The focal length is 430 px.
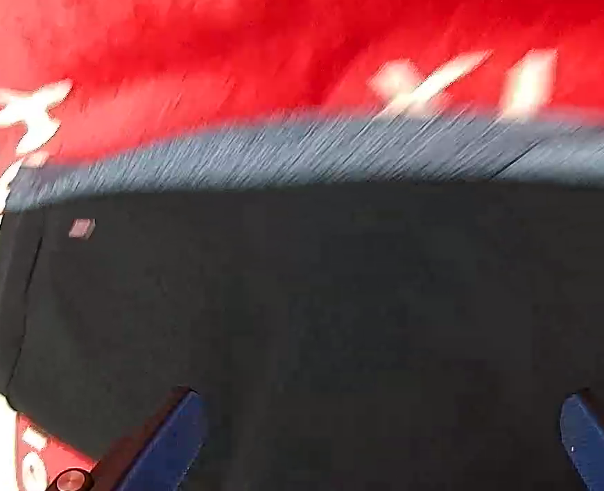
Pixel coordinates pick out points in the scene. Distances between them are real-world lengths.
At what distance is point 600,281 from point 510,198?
0.047 metres

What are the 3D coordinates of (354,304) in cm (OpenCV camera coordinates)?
(2.0, 2.3, 16.3)

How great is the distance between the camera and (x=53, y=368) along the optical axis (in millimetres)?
239

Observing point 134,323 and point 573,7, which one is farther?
point 134,323

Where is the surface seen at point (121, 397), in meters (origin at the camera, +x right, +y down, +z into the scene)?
(-0.100, 0.079, 0.207)

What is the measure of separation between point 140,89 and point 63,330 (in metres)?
0.187

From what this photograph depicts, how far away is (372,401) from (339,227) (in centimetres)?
7.1

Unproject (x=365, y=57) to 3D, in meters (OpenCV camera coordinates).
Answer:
(0.034, -0.110, 0.231)

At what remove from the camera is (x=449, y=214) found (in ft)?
0.510

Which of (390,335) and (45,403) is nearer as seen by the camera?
(390,335)

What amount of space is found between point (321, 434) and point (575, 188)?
0.134 metres

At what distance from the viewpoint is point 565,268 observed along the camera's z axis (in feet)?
0.416

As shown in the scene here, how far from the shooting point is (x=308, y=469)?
0.485ft

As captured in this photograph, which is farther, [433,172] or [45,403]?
[45,403]

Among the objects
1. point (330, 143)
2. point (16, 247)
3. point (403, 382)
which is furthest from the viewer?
point (16, 247)

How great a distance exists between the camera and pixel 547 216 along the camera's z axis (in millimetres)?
136

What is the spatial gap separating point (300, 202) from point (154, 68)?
0.618 feet

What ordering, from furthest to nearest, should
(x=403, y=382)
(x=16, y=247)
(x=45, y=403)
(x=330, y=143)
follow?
(x=16, y=247), (x=45, y=403), (x=330, y=143), (x=403, y=382)

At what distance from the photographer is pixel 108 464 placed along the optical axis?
7.5cm

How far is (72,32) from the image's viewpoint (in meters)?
0.257

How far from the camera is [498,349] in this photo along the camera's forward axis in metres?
0.129

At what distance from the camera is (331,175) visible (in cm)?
18.7

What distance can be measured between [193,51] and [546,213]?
0.241 metres
